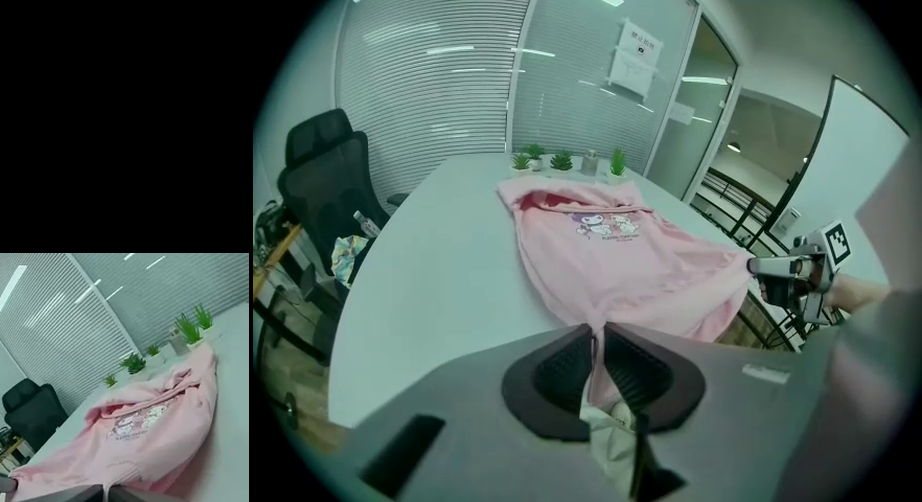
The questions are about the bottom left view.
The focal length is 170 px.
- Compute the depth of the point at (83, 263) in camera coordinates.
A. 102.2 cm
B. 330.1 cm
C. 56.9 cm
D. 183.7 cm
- A
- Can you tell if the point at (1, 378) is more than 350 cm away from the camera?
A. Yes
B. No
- B
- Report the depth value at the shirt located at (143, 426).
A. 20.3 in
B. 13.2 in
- B
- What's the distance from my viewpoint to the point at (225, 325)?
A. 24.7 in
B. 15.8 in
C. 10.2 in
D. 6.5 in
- A
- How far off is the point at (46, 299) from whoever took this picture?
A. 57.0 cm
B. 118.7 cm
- B
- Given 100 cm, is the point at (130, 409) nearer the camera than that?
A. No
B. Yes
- B
